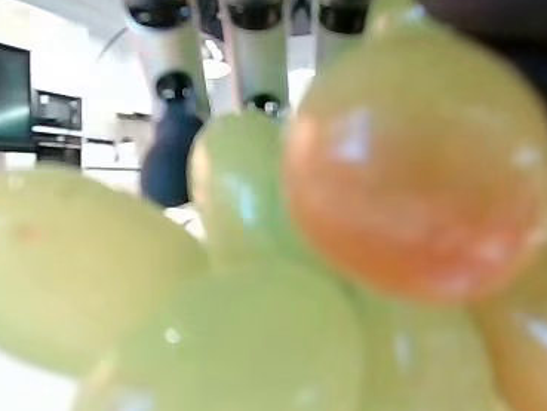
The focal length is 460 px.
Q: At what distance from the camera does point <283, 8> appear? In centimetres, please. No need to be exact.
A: 10 centimetres
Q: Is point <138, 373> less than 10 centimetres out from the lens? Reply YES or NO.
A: YES
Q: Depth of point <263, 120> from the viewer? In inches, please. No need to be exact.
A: 3 inches
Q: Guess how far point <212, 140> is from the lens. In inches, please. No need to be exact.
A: 3 inches
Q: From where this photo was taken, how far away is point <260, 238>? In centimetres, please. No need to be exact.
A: 6 centimetres
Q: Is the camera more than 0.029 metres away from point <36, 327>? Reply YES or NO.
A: YES
